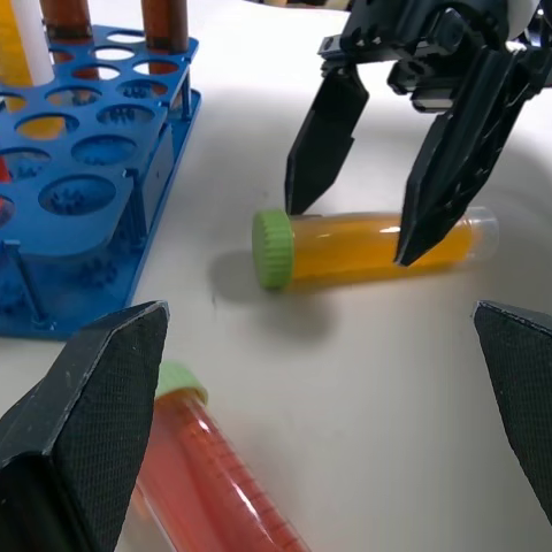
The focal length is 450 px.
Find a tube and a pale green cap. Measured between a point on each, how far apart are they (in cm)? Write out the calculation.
Tube: pixel (299, 252), depth ≈ 19.6 cm
Pale green cap: pixel (271, 230), depth ≈ 19.2 cm
Gap across the image ≈ 1.5 cm
Depth gap = 19.6 - 19.2 = 0.4 cm
Straight-line distance = sqrt(gap across the image^2 + depth gap^2) = sqrt(1.5^2 + 0.4^2) = 1.6 cm
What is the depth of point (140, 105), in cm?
23.7
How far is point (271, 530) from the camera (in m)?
0.12
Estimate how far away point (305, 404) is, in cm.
16.9
